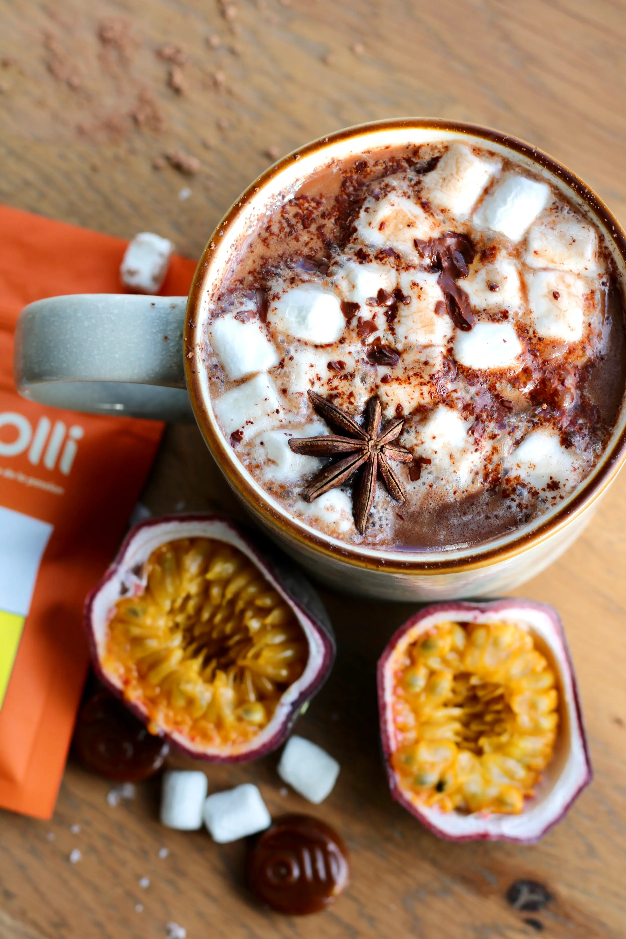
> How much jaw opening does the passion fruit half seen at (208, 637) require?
Roughly 2.0 inches
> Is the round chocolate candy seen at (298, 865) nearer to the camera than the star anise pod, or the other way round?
The star anise pod
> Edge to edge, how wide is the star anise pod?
Roughly 1.0 inches
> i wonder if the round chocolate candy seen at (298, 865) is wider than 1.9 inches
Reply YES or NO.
NO
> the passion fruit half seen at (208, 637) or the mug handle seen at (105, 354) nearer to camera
The mug handle
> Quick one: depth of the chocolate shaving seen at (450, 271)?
Roughly 9.3 inches
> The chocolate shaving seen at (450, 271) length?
Roughly 0.8 inches
